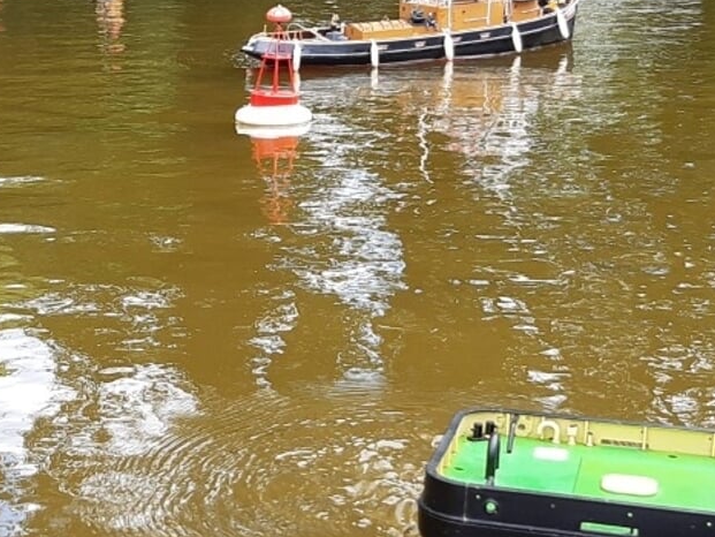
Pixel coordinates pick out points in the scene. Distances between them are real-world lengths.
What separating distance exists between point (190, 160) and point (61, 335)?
11.9ft

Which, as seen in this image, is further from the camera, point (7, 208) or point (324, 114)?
point (324, 114)

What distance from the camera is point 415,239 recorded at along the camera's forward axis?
30.3 feet

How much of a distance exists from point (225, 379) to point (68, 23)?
11159 millimetres

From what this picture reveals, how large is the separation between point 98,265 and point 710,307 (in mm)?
3185

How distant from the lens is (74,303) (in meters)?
7.96

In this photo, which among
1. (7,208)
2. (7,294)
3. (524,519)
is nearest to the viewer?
(524,519)

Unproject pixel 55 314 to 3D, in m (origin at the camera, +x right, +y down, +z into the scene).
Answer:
(-1.48, 0.22, 7.82)

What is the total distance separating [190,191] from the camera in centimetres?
1017

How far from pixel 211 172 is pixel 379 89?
3971 mm

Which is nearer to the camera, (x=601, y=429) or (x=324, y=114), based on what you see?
(x=601, y=429)

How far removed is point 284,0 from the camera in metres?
20.0

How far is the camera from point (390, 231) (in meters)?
9.40

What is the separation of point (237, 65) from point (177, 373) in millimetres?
8119

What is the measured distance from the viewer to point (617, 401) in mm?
6819

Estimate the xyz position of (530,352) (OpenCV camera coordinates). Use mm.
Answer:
(781, 376, 7378)

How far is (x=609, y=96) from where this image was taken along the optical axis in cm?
1374

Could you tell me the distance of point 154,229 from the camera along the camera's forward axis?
9304mm

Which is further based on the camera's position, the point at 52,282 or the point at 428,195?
the point at 428,195

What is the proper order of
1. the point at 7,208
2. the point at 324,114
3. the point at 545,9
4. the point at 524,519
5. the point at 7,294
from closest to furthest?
the point at 524,519, the point at 7,294, the point at 7,208, the point at 324,114, the point at 545,9

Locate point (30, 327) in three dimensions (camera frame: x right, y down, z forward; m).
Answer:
(-1.56, 0.28, 7.64)

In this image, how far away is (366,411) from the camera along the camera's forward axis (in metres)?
6.73

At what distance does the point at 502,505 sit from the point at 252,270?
3.58 m
